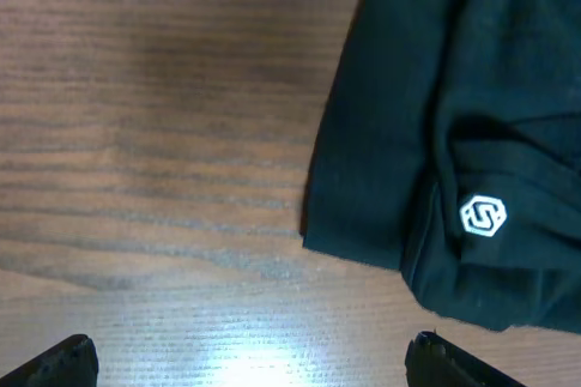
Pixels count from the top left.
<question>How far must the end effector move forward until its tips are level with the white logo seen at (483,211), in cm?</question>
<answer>Roughly 8.2cm ahead of the tips.</answer>
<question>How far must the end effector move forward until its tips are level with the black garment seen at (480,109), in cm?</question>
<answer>Roughly 12.3cm ahead of the tips.</answer>
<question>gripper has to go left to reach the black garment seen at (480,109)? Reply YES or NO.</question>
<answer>NO.</answer>
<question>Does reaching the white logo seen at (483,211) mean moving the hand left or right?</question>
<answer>Going by the photo, right.</answer>
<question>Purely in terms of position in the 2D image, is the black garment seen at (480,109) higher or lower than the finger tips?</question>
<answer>In the 2D image, the black garment seen at (480,109) appears higher than the finger tips.</answer>
